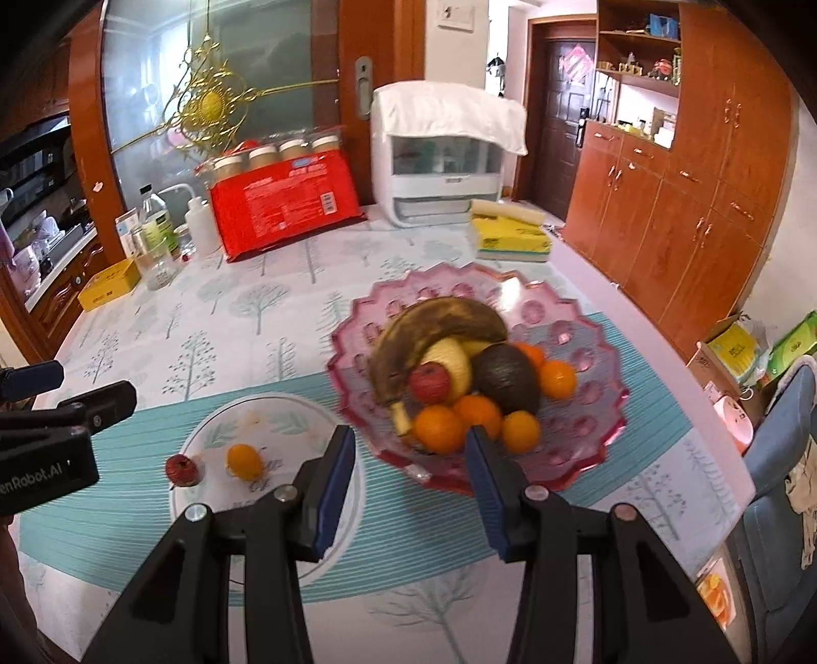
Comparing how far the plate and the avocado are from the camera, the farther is the plate.
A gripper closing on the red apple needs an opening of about 1.2 inches.
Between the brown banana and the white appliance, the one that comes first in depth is the brown banana.
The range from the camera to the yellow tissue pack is 18.9 inches.
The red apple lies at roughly 8.7 inches from the camera.
